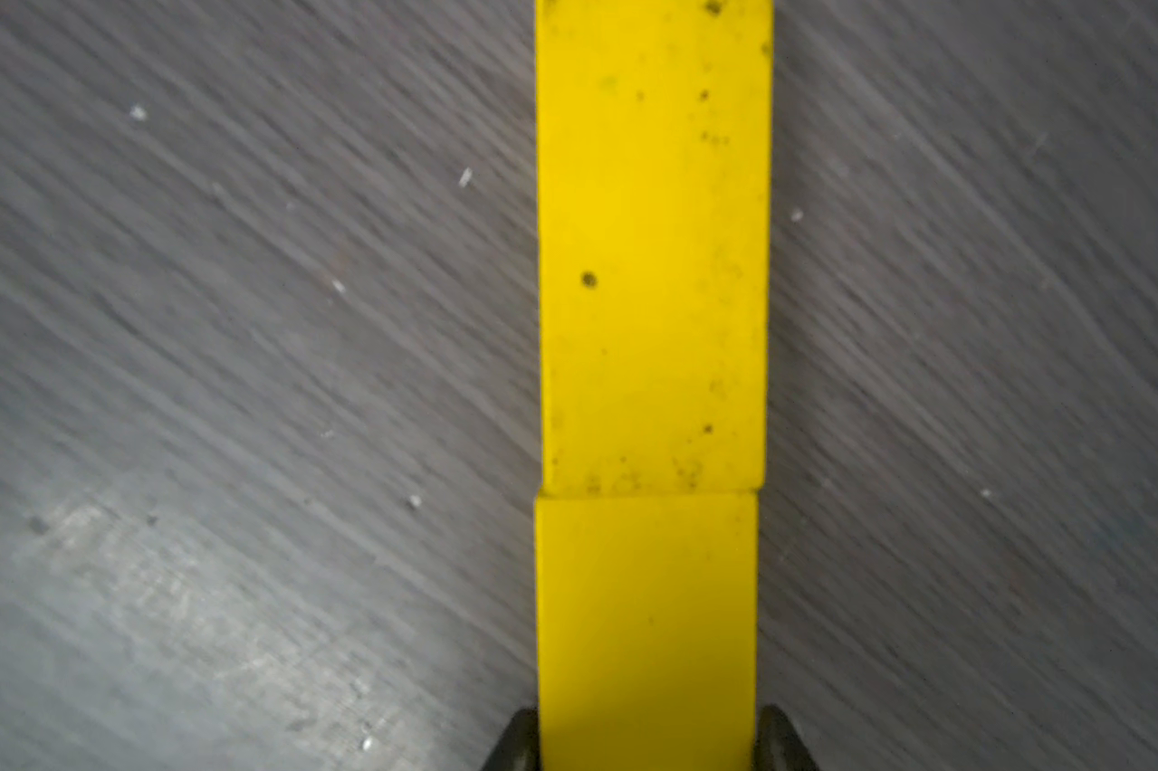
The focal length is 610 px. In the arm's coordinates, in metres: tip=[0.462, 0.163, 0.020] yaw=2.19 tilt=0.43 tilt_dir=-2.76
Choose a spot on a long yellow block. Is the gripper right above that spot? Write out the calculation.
Long yellow block: at (652, 57)
Where the gripper would land: (669, 734)
Error right in the image ~ -0.005 m
Error up in the image ~ 0.090 m
Image right, in the arm's axes = (cos(yaw), sin(yaw)) = (cos(2.19), sin(2.19)) = (-0.580, 0.814)
Image up, in the arm's axes = (-sin(yaw), cos(yaw)) = (-0.814, -0.580)
Move = error right * image right + error up * image up = -0.005 * (-0.580, 0.814) + 0.090 * (-0.814, -0.580) = (-0.070, -0.056) m
Goal = tip + move = (0.462, 0.163) + (-0.070, -0.056) = (0.392, 0.107) m
Length of the move = sqrt((-0.070)**2 + (-0.056)**2) = 0.090 m
Lined up (within 0.02 m)? 0.090 >= 0.02, so no
